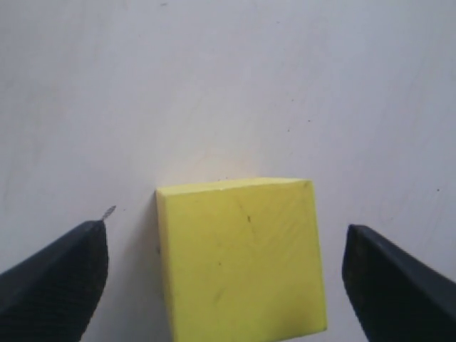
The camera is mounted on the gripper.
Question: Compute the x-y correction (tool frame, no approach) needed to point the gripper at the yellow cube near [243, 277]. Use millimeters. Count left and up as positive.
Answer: [-4, -15]

